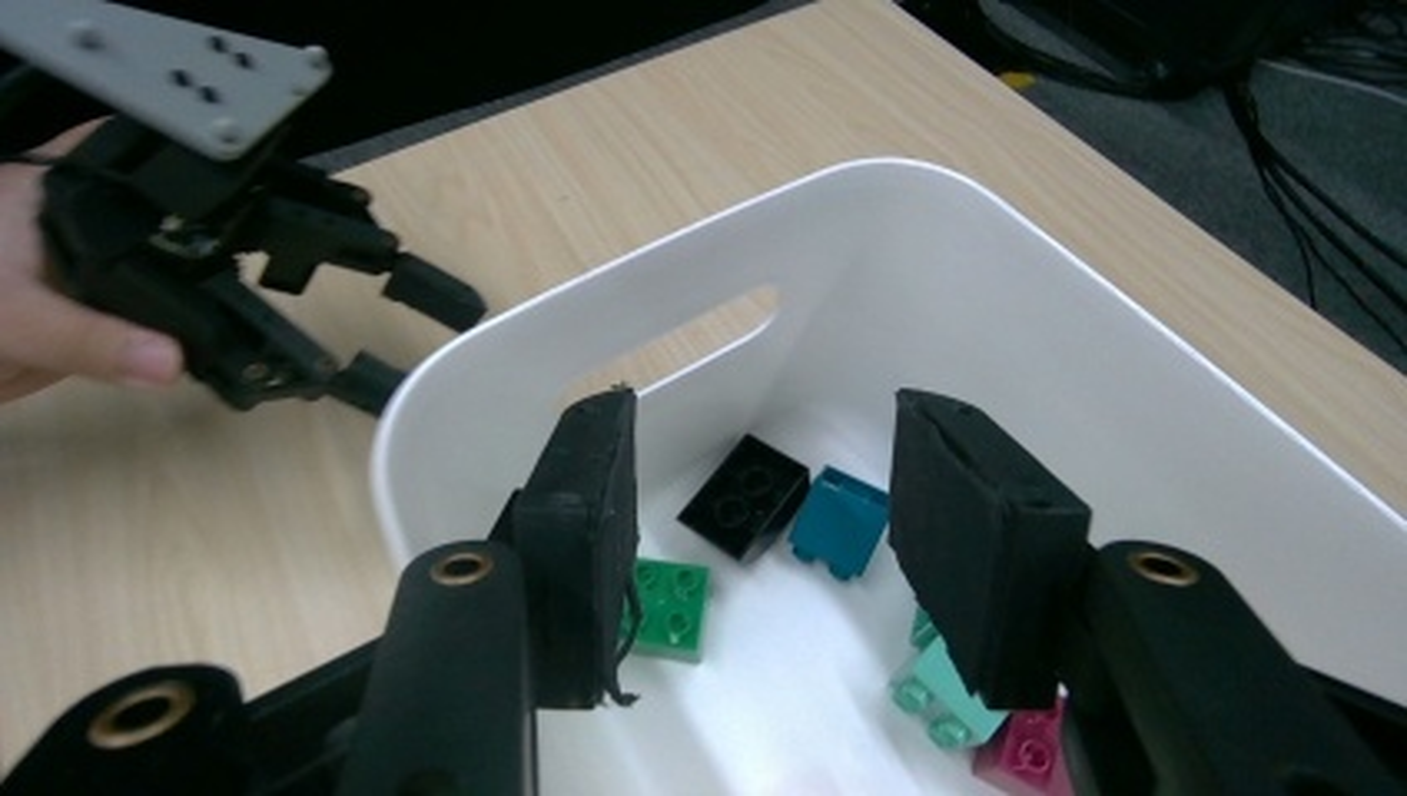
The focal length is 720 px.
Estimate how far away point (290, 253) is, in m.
0.277
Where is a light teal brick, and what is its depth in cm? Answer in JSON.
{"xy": [940, 688], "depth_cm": 23.8}
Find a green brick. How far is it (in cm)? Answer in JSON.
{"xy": [671, 605], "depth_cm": 26.6}
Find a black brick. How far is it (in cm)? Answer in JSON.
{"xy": [748, 495], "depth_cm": 28.4}
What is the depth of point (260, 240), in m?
0.266
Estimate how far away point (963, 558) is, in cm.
7.9
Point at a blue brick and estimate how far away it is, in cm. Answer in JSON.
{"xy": [841, 525], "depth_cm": 27.8}
